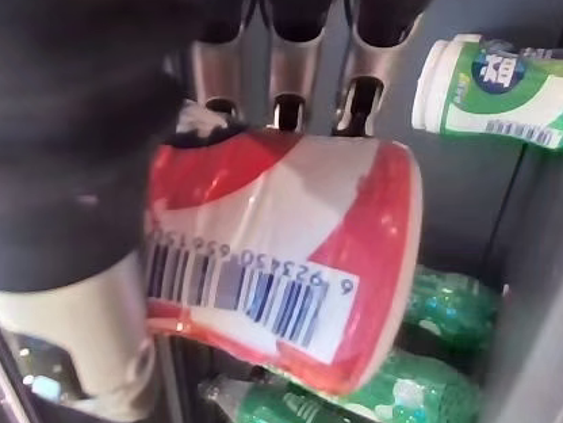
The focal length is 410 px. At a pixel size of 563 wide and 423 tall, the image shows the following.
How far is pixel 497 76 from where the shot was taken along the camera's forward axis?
26.0 centimetres

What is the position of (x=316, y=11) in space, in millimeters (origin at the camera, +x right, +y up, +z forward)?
(8, 47, 96)

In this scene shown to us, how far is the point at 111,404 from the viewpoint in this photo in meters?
0.080

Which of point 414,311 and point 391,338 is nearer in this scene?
point 391,338

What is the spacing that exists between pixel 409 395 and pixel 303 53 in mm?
267

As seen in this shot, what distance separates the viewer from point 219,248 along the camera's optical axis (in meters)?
0.090

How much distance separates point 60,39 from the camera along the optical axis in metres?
0.040

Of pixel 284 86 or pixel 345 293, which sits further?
pixel 284 86

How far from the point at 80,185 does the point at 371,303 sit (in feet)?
0.200

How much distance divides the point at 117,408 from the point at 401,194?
0.073 metres

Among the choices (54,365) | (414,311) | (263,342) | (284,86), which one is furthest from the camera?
(414,311)

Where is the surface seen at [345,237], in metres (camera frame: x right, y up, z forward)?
(0.013, -0.005, 0.088)

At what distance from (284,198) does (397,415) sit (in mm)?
269

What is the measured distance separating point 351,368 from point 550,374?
0.095 meters

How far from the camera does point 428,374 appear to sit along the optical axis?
1.008 ft

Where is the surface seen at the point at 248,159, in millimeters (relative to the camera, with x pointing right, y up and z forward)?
(-8, 12, 94)

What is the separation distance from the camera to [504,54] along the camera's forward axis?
0.861 feet

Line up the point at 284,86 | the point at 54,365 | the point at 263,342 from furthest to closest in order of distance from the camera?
1. the point at 284,86
2. the point at 263,342
3. the point at 54,365

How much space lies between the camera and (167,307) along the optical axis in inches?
3.67

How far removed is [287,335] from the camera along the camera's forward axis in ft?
0.293

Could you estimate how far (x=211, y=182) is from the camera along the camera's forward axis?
0.093m

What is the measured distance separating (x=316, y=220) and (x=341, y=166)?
0.014 meters

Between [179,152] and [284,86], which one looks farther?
[284,86]
